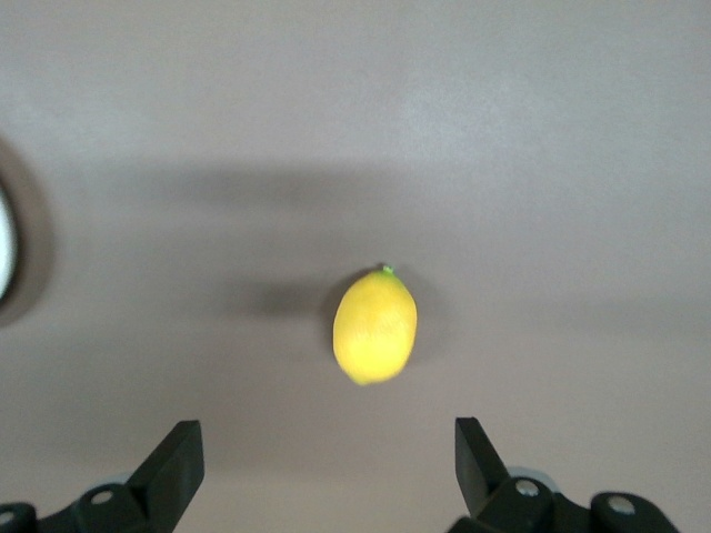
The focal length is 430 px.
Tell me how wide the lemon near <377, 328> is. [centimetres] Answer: 5.6 centimetres
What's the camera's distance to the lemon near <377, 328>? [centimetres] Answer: 27.8 centimetres
